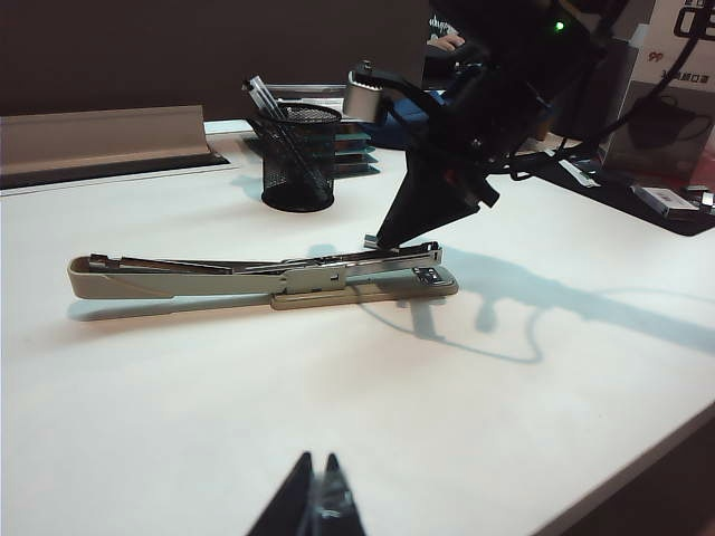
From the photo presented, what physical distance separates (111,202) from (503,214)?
0.434 m

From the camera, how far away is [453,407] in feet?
1.050

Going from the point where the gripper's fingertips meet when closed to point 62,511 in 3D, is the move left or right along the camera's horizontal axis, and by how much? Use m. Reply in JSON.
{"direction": "left", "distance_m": 0.135}

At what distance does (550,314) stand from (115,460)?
0.328 m

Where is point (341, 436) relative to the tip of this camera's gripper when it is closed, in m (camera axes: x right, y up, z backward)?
(-0.006, -0.058, -0.198)

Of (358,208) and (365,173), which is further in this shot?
(365,173)

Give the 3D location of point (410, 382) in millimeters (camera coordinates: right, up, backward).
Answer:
(29, -75, -337)

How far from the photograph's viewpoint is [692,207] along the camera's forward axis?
23.98 inches

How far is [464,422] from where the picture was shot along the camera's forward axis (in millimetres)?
309

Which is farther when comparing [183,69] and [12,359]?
[183,69]

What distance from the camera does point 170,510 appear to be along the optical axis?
0.246m

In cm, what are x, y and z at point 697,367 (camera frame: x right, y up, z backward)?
(24.2, -7.2, -37.4)

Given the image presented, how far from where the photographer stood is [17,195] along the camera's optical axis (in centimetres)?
53.8

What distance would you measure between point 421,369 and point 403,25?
700 mm

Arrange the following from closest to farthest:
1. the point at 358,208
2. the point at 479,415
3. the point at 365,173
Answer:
the point at 479,415
the point at 358,208
the point at 365,173

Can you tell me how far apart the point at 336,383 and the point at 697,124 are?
646mm

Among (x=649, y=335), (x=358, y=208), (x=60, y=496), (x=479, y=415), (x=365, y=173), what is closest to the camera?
(x=60, y=496)

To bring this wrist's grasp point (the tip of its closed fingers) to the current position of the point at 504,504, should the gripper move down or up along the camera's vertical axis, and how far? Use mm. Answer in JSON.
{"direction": "down", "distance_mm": 83}

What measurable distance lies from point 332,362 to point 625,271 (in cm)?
31.8

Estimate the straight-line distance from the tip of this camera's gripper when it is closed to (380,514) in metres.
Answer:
0.180

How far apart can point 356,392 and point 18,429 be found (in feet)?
0.627

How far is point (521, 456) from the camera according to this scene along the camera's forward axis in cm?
29.1

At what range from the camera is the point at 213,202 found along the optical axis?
0.562 metres

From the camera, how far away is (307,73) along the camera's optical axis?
806 mm

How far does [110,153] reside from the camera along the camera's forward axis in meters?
0.659

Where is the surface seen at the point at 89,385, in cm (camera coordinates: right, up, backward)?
(-17.0, -7.1, -31.2)

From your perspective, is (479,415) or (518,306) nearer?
(479,415)
